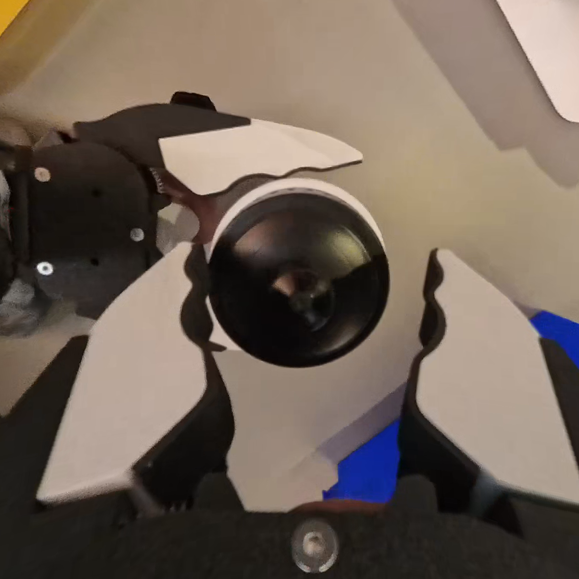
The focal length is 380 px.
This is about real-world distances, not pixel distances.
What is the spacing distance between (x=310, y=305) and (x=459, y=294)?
1.80 inches

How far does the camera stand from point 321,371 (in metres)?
0.38

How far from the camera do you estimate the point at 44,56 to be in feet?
0.96

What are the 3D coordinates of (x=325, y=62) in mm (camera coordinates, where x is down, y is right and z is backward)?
(-178, 30, -293)

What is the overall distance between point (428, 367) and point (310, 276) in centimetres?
5.5

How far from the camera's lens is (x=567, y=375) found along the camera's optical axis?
74 mm

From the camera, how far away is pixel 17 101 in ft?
0.99

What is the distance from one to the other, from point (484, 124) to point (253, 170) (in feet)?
0.78

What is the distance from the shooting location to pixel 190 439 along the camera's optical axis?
6.9cm

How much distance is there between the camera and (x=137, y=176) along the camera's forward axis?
0.17 metres

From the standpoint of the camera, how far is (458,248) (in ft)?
1.11

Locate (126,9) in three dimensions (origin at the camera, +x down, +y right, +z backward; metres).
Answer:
(-0.203, -0.115, -0.282)

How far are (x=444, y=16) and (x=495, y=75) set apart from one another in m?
0.06

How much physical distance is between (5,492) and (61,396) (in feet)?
0.06

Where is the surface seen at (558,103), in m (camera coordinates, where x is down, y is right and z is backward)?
(-0.155, 0.225, -0.297)

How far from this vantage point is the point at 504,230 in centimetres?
33.5

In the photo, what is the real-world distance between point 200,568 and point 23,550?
2.6cm

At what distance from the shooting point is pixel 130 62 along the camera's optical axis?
293 millimetres
